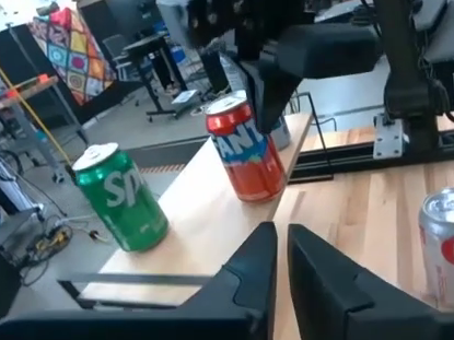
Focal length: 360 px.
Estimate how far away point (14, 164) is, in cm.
316.9
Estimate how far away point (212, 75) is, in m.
4.463
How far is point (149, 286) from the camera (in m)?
0.364
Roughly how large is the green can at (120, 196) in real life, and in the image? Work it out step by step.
Real size ~ 13.5 cm
Edge pixels: (88, 147), (153, 245)
Size in the image = sqrt((153 - 88)**2 + (245 - 147)**2) = 118 px
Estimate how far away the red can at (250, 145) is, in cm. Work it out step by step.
Real size ~ 5.9 cm
Edge pixels: (221, 159), (269, 137)
Size in the image = sqrt((269 - 221)**2 + (159 - 137)**2) = 53 px
Depth = focal length * real size / size in the image = 360 * 5.9 / 53 = 40.1 cm
